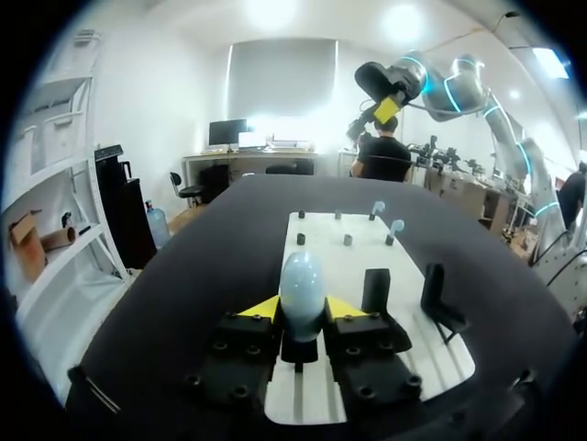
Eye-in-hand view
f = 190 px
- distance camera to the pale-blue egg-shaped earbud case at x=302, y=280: 9.1 centimetres
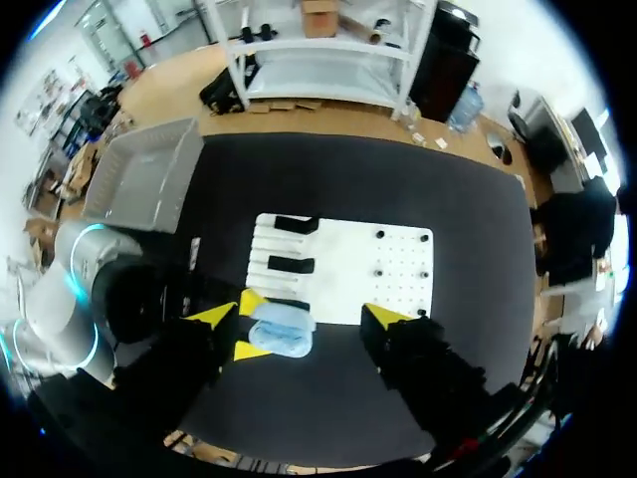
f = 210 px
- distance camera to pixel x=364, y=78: 123.6 centimetres
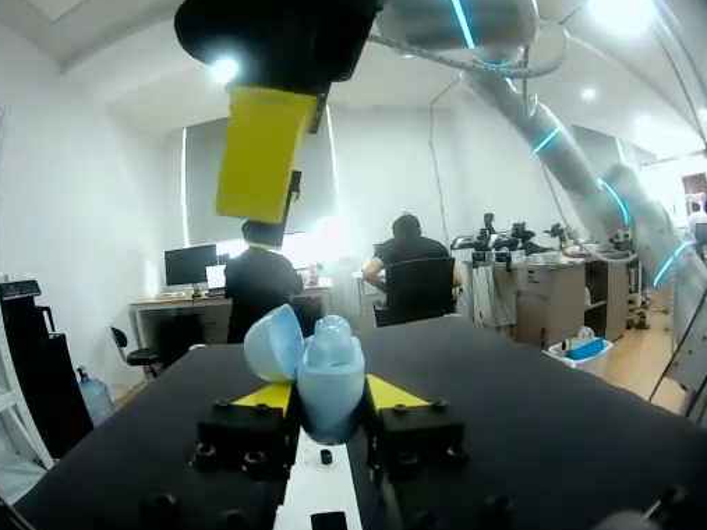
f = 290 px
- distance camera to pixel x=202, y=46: 11.8 centimetres
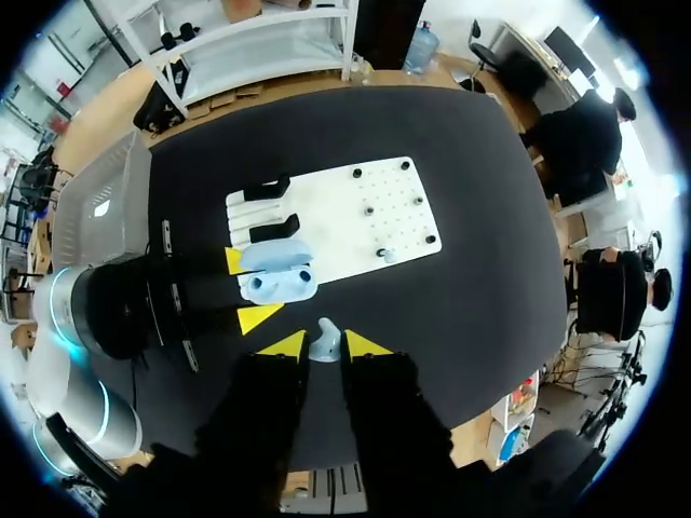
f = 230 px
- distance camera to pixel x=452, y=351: 30.1 centimetres
